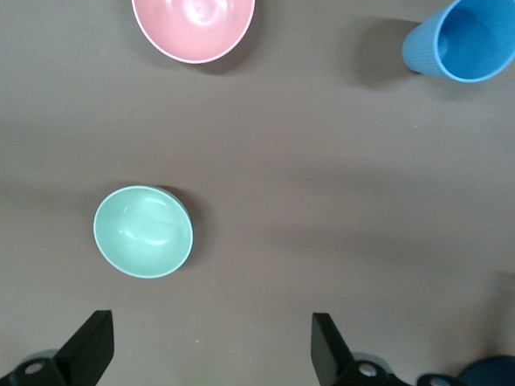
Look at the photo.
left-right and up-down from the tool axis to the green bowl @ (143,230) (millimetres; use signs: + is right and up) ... [-126, -30]
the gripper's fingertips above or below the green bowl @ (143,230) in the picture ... below
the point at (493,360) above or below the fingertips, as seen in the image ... below
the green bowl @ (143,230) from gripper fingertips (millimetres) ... 363
